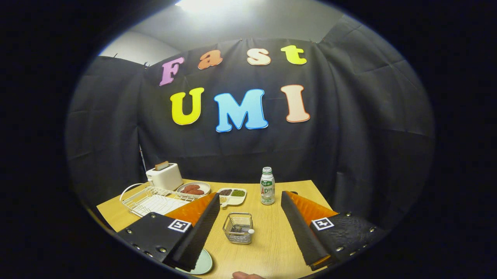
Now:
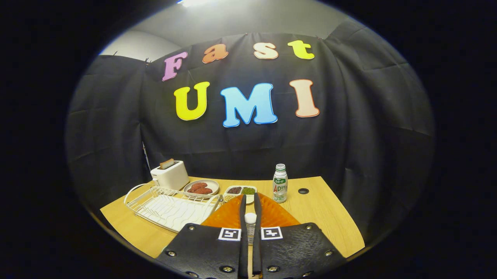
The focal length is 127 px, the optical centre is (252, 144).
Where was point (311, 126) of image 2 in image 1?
[301, 131]
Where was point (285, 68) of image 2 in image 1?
[277, 74]
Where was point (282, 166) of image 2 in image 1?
[269, 168]
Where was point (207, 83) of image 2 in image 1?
[202, 89]
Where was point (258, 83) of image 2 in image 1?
[250, 89]
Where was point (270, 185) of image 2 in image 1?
[258, 188]
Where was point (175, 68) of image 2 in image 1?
[172, 73]
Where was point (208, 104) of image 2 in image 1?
[202, 109]
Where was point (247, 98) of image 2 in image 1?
[239, 104]
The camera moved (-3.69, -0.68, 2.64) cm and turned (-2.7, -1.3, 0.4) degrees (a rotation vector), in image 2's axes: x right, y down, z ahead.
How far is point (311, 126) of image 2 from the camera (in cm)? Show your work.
Match in image 1: (301, 131)
Lens distortion: small
Corrected for the turn = (301, 131) rotated by (2.7, 1.3, -0.4) degrees = (305, 124)
Disparity in x = 305 - 311 = -6 px, too small to triangulate
Depth by eye ≈ 75.0 cm
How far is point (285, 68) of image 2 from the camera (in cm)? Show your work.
Match in image 1: (277, 74)
Lens distortion: too large to triangulate
Depth by eye ≈ 69.6 cm
